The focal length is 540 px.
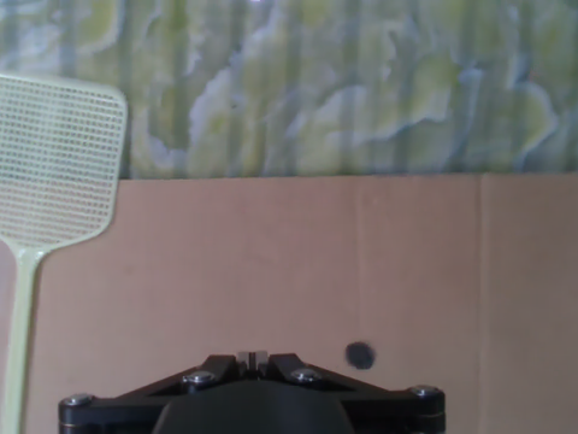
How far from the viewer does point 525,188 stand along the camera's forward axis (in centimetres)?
39.5

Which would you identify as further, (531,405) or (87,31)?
(531,405)

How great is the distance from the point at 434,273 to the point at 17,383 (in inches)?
12.45

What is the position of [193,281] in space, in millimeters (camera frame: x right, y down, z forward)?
(-70, 47, 394)

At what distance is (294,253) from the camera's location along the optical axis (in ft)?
1.296

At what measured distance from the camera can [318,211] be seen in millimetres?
392

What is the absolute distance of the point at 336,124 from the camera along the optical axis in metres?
0.392

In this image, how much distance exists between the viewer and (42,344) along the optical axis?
0.395 meters

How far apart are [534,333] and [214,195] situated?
253 millimetres

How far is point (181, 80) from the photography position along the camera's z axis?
38.3 cm

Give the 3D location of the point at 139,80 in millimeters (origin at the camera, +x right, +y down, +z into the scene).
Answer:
(-107, -97, 382)

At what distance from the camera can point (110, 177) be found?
38.4 cm

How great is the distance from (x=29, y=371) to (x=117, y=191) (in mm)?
150

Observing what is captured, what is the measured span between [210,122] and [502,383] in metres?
0.288

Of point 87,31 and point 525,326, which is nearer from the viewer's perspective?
point 87,31

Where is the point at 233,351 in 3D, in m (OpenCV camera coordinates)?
(-0.041, 0.099, 0.401)

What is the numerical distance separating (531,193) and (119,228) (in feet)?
0.968

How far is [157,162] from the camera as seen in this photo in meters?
0.389

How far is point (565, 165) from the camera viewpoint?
0.401 metres

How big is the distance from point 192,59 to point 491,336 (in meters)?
0.295
